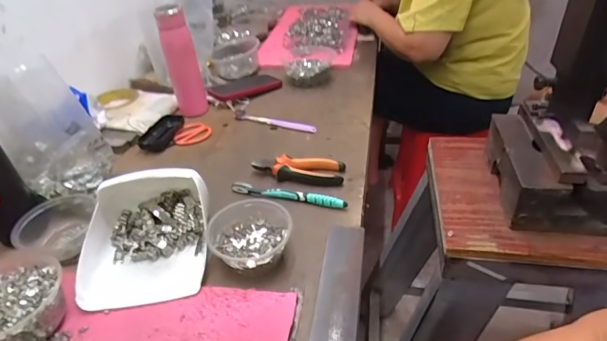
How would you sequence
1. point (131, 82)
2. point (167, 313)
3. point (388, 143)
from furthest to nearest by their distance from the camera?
1. point (388, 143)
2. point (131, 82)
3. point (167, 313)

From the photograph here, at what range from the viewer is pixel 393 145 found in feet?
5.912

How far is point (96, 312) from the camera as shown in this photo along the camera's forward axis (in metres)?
0.463

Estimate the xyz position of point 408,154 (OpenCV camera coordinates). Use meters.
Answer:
(0.388, -0.059, 1.479)

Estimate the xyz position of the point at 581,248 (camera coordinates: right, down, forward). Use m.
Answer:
(0.378, 0.106, 0.547)

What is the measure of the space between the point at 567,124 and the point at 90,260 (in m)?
0.663

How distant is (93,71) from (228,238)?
0.663m

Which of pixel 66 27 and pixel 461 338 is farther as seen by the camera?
pixel 66 27

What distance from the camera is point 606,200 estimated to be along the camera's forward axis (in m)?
0.536

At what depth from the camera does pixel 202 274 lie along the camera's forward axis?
493 millimetres

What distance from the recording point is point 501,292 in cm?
60.5

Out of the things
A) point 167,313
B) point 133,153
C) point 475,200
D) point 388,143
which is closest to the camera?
point 167,313

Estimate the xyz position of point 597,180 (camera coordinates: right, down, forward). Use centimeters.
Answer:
(38.9, 1.3, 53.2)

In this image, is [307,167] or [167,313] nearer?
[167,313]

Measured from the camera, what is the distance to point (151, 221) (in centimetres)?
55.2

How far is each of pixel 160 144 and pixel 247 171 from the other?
0.191 meters

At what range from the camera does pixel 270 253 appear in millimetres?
483

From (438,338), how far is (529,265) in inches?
8.30

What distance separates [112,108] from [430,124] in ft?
3.208

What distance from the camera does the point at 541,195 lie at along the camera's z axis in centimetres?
54.5

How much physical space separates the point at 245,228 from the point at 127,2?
0.788 m

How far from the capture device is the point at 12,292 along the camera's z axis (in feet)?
1.401

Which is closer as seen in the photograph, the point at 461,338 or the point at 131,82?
the point at 461,338
